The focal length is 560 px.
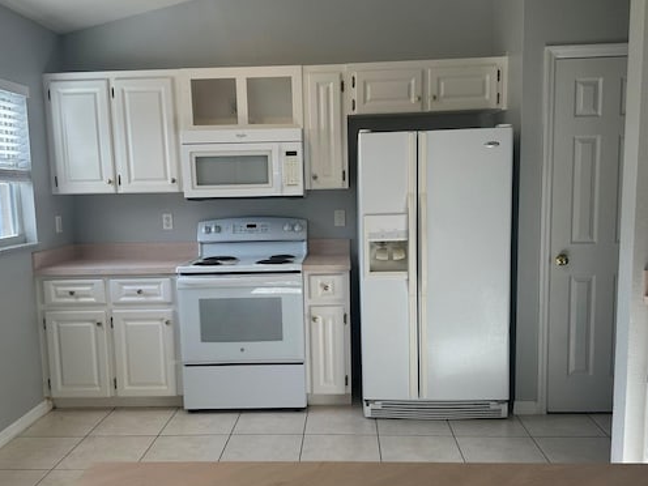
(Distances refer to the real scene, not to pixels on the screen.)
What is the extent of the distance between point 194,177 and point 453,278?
170cm

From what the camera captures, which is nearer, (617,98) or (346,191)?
(617,98)

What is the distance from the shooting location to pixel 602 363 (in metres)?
3.29

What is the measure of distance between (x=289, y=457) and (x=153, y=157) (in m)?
2.02

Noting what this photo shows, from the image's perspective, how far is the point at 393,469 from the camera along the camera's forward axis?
84 cm

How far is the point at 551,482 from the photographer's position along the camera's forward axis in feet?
2.59

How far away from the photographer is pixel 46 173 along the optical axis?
140 inches

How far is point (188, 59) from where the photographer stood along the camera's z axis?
3.82 m

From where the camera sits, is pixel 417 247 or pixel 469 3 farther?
pixel 469 3

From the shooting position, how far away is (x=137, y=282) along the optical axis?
3.41m

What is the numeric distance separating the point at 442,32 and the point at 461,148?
1111 mm

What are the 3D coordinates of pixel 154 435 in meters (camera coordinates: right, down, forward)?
(-0.96, 1.10, 3.11)

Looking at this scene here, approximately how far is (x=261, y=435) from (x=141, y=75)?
7.58ft

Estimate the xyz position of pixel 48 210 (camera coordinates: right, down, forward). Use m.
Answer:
(-1.78, -0.21, 3.60)

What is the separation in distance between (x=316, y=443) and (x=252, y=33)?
2.65 metres

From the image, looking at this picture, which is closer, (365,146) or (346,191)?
(365,146)

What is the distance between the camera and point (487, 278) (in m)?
3.16

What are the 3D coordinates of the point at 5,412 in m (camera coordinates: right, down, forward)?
(-1.78, 0.95, 3.05)

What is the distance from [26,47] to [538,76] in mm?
3006

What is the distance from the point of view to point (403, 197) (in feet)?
10.3

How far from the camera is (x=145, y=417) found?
3.38 m
